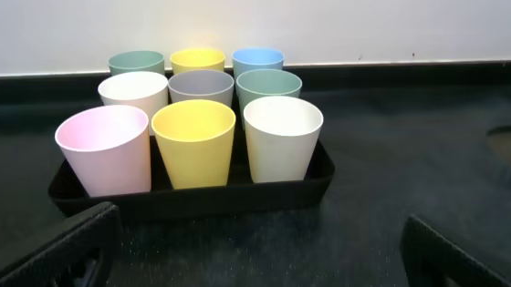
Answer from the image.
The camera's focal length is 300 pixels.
Q1. Give your best guess for how wide the yellow cup @ column 195, row 142 is. Round it.
A1. 0.07 m

Q2. Compute the depth of the pink cup @ column 106, row 148 in camera coordinates. Round it.
A2. 0.24 m

Q3. depth of the tray @ column 233, row 198
Round it.
A3. 0.29 m

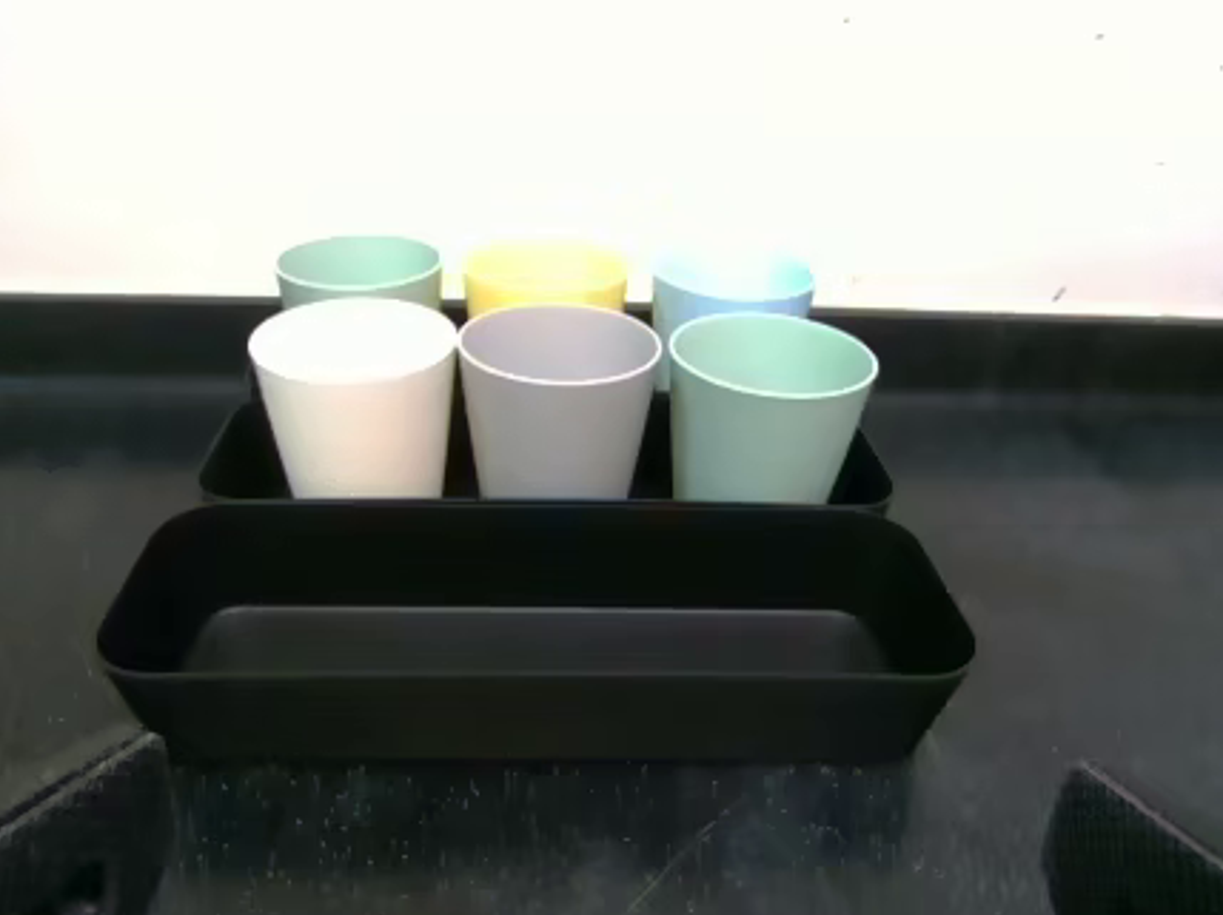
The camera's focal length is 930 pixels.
Q4. Give your best guess for how wide the black tray @ column 523, row 699 is. Round it.
A4. 0.09 m

Q5. Compute the depth of the black tray @ column 523, row 699 in camera coordinates. Round it.
A5. 0.28 m

